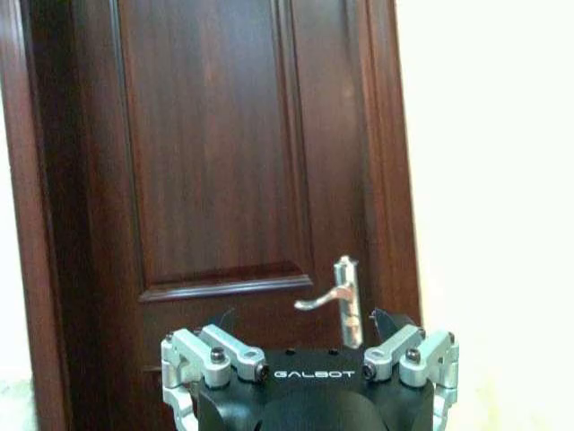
Pick the farther one: the spot at column 513, row 45 or the spot at column 274, row 74. Reply in plain English.
=> Of the spot at column 513, row 45 and the spot at column 274, row 74, the one farther from the camera is the spot at column 274, row 74.
Pick the farther one: the spot at column 429, row 324 or the spot at column 58, row 74. Reply in plain English.
=> Of the spot at column 429, row 324 and the spot at column 58, row 74, the one farther from the camera is the spot at column 58, row 74.
Pick the farther one: the spot at column 549, row 48 or the spot at column 307, row 94. Reply in plain English.
=> Of the spot at column 549, row 48 and the spot at column 307, row 94, the one farther from the camera is the spot at column 307, row 94.
Say how far the spot at column 535, row 285 is from the spot at column 58, row 74. Reply in plain English.
=> Straight-line distance, the spot at column 535, row 285 to the spot at column 58, row 74: 100.9 centimetres.
Estimate how far from the lens the spot at column 535, row 285 is. Reply in plain English.
=> The camera is separated from the spot at column 535, row 285 by 42.6 centimetres.
Measure how far the spot at column 549, row 48 and the spot at column 307, row 94 are from each other. Reply in plain English.
=> The distance separating the spot at column 549, row 48 and the spot at column 307, row 94 is roughly 38.5 centimetres.
What is the true 3D distance from the spot at column 274, row 74 to the spot at column 429, row 324? Reply in plain English.
=> Going straight from the spot at column 274, row 74 to the spot at column 429, row 324 covers 46.8 centimetres.
